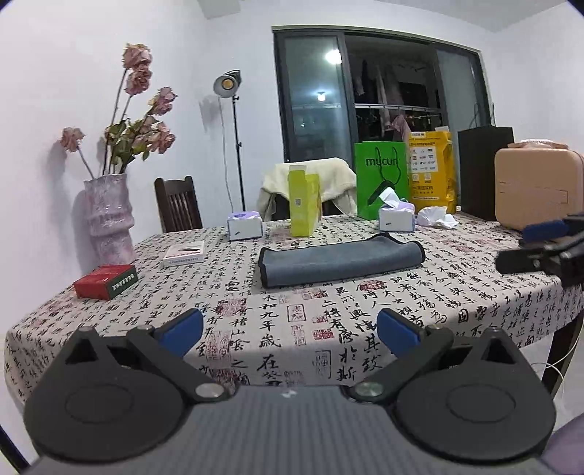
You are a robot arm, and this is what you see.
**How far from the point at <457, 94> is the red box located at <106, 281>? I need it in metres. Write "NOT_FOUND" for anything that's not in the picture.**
About 3.274 m.

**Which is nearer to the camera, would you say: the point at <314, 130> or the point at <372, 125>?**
Looks like the point at <314, 130>.

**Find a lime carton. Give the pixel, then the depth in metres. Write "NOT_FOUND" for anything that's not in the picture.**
<305, 205>, 0.738 m

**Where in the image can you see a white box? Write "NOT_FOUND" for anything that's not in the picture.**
<184, 254>

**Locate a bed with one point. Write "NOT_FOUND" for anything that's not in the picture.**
NOT_FOUND

